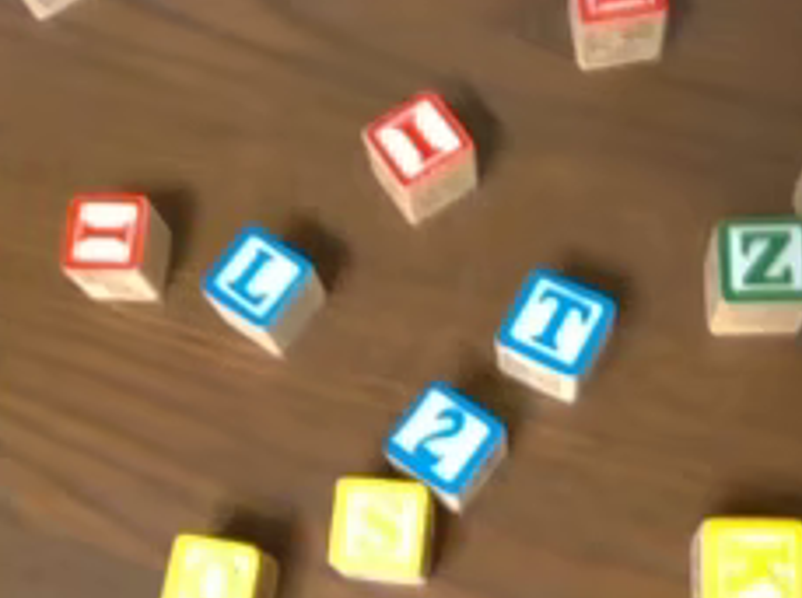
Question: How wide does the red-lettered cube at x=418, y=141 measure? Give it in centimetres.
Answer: 3.4 centimetres

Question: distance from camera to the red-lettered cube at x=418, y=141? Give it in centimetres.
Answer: 40.0 centimetres

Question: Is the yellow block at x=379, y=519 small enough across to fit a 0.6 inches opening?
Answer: no

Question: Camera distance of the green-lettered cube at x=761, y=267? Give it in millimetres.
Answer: 363 millimetres

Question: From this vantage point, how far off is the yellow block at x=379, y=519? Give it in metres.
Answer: 0.369 metres

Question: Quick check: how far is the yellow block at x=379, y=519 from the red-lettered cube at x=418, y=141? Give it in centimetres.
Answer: 13.5 centimetres

